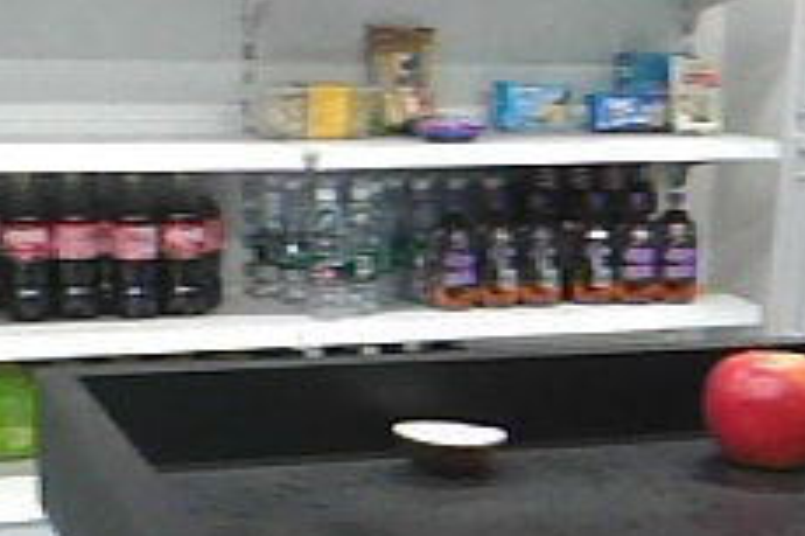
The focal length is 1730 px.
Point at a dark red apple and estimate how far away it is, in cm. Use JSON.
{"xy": [768, 397], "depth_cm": 124.7}
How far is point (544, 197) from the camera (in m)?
3.139
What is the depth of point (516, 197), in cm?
312.7
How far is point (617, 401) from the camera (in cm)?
134.2
